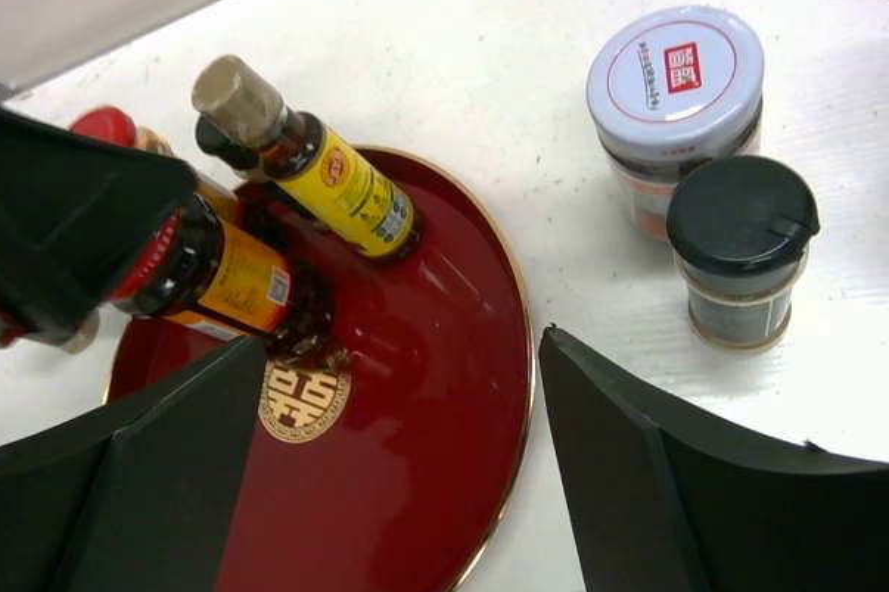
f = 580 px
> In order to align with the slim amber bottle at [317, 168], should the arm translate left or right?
Confirmed: left.
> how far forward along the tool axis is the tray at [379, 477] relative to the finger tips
Something like 3.2 cm.
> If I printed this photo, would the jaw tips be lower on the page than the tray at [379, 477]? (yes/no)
No.
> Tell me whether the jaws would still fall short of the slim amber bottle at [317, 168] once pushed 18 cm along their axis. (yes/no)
No.
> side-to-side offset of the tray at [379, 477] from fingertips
1.6 cm to the left, approximately.
